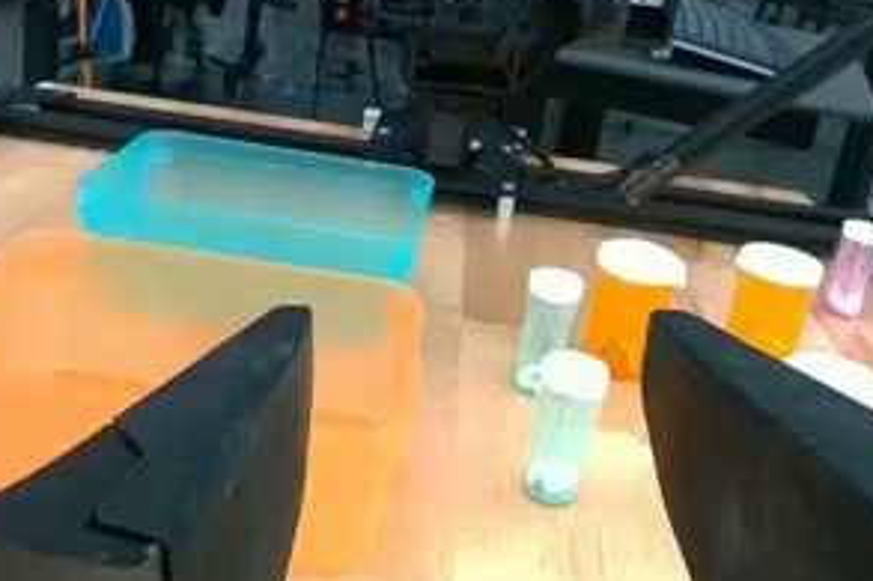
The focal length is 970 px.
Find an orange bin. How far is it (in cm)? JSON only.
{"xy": [84, 314], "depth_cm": 44.9}
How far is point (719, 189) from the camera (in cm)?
86.3
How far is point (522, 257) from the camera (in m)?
0.669
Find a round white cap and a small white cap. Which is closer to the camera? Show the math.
Round white cap: at (636, 257), depth ≈ 51.3 cm
Small white cap: at (576, 376), depth ≈ 39.6 cm
Compare the depths: 39.6 < 51.3
Answer: small white cap
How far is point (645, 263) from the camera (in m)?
0.508
